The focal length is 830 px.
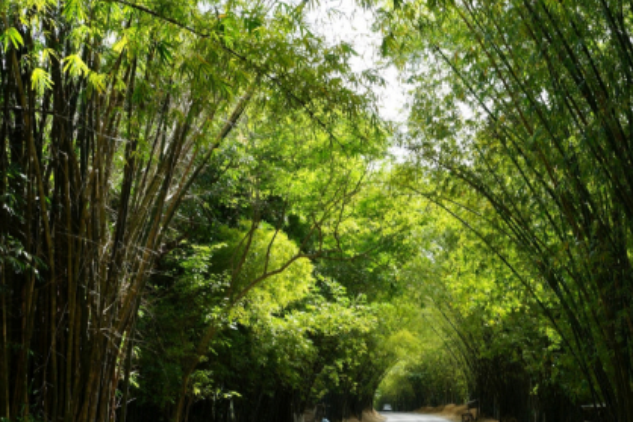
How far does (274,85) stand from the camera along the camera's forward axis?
5650 mm

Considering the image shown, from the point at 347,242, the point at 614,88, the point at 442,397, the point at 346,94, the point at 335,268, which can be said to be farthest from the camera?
the point at 442,397

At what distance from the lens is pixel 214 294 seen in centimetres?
1466

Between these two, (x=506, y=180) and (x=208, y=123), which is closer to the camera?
(x=208, y=123)

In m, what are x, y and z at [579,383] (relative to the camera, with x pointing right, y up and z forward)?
(4.77, -3.13, 14.62)

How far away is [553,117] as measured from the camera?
8.75 meters

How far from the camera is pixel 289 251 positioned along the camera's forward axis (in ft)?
50.9

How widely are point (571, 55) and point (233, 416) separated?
53.6ft

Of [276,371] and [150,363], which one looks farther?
[276,371]

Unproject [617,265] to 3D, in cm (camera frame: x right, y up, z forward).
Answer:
(369, -67, 990)

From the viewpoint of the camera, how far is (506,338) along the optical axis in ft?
69.4

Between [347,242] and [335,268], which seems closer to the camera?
[347,242]

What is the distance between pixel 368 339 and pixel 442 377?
35.6m

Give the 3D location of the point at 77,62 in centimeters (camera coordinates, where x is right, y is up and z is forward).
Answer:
(-154, 96, 565)

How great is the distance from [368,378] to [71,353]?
40.4 m

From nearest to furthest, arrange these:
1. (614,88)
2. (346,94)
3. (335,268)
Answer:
(346,94) → (614,88) → (335,268)

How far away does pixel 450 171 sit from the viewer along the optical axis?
12919mm

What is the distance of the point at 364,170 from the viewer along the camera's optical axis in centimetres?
1553

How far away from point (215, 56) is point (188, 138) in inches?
209

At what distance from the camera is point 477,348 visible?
32248 millimetres

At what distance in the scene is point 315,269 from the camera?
74.5 feet

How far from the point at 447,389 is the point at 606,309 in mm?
60483

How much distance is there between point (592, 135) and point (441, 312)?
2498 cm
